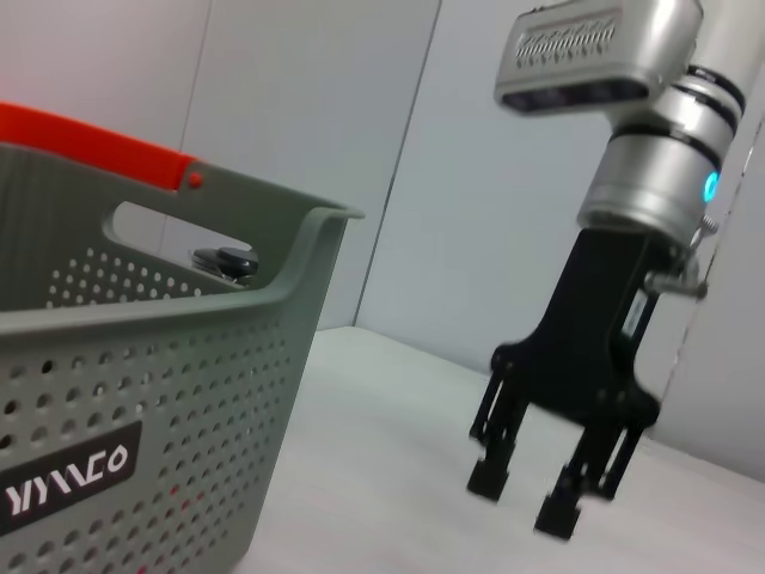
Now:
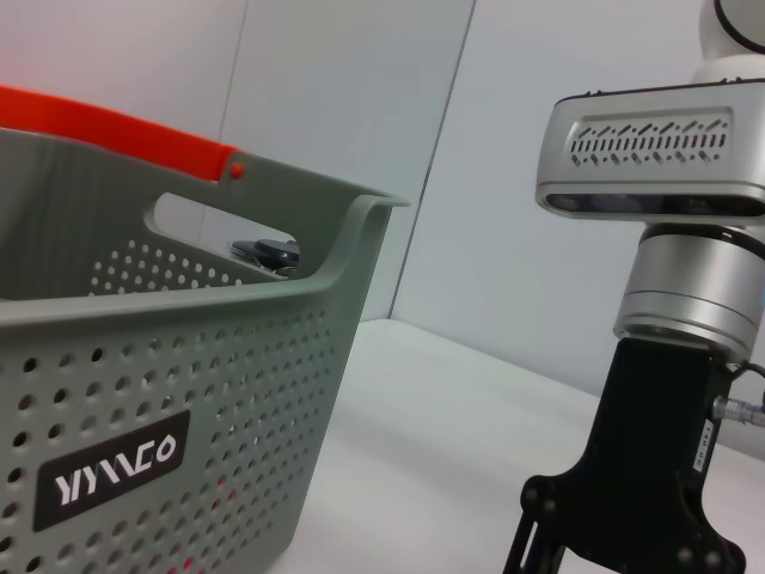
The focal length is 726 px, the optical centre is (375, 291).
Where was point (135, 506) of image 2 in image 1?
[87, 516]
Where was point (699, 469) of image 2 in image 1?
moved
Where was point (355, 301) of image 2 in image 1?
[311, 311]
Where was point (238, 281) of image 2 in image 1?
[197, 291]
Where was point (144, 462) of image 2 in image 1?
[95, 472]
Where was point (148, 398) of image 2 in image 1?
[99, 409]
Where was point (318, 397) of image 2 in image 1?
[274, 406]
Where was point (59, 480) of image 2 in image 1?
[9, 490]
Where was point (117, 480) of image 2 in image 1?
[68, 490]
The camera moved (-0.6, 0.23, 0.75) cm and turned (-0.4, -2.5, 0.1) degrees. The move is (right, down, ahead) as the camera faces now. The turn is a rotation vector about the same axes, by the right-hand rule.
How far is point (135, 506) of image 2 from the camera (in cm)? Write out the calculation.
Match in image 1: (87, 516)
Lens distortion: small
Corrected for the turn = (87, 516) rotated by (0.4, 2.5, -0.1) degrees = (124, 507)
Parallax in x = 124 - 135 = -11 px
Pixels from centre = 124 - 375 = -251 px
Depth = (focal length * move right - pixels from centre * move ahead) / parallax = (726 * (-0.6) - (-251) * 0.75) / (-11) = (-435.6 - (-188.25)) / (-11) = -247.35 / (-11) = 22.5 cm
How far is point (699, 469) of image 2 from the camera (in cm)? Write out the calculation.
Match in image 1: it moved, so can't triangulate
Depth by eye ≈ 27.4 cm
